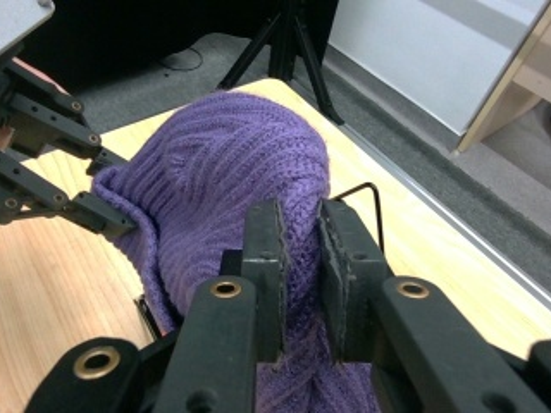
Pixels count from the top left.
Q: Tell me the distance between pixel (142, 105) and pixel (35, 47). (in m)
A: 0.386 meters
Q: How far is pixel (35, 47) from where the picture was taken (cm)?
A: 119.2 centimeters
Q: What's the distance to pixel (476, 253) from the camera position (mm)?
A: 433 millimeters
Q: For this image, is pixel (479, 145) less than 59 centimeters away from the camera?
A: nope
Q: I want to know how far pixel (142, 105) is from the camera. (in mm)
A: 1444 millimeters
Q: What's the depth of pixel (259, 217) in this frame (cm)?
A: 9.5 centimeters
